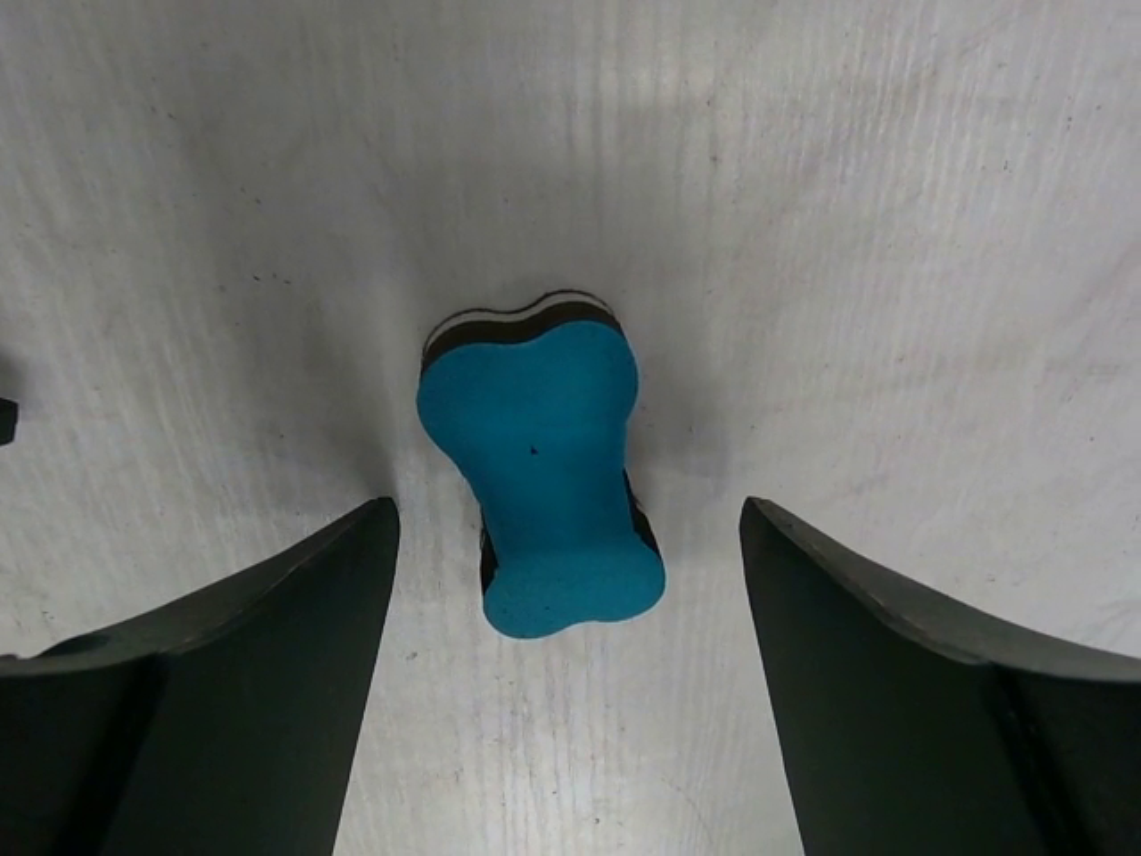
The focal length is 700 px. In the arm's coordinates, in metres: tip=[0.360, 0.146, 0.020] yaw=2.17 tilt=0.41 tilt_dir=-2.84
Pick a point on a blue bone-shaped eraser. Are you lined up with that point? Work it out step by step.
Blue bone-shaped eraser: at (542, 473)
Where the gripper would land: (568, 516)
Error right in the image ~ -0.005 m
Error up in the image ~ 0.018 m
Image right, in the arm's axes = (cos(yaw), sin(yaw)) = (cos(2.17), sin(2.17)) = (-0.564, 0.826)
Image up, in the arm's axes = (-sin(yaw), cos(yaw)) = (-0.826, -0.564)
Move = error right * image right + error up * image up = -0.005 * (-0.564, 0.826) + 0.018 * (-0.826, -0.564) = (-0.012, -0.014) m
Goal = tip + move = (0.360, 0.146) + (-0.012, -0.014) = (0.348, 0.132) m
Length of the move = sqrt((-0.012)**2 + (-0.014)**2) = 0.018 m
Lined up (within 0.02 m)? 0.018 < 0.02, so yes
